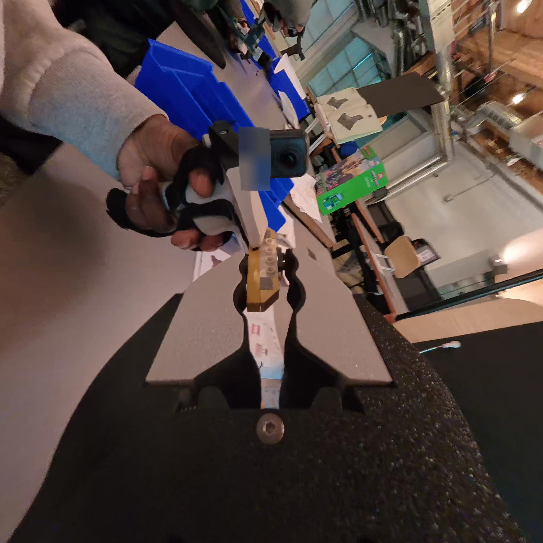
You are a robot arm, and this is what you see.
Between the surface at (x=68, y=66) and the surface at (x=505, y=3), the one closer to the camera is the surface at (x=68, y=66).
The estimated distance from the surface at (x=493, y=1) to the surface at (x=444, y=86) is 4 ft.
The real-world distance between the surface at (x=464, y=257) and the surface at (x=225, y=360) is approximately 18 ft.
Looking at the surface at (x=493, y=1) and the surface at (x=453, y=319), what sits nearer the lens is the surface at (x=453, y=319).
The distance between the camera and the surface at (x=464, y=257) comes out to 14 ft.
